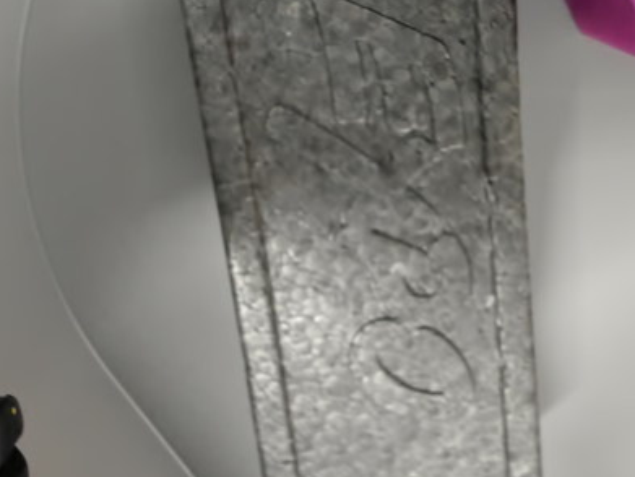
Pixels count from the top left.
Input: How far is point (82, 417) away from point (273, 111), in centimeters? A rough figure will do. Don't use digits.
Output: seven centimetres
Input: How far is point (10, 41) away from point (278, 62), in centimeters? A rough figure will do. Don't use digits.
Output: five centimetres
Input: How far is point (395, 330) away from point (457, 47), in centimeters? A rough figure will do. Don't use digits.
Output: five centimetres
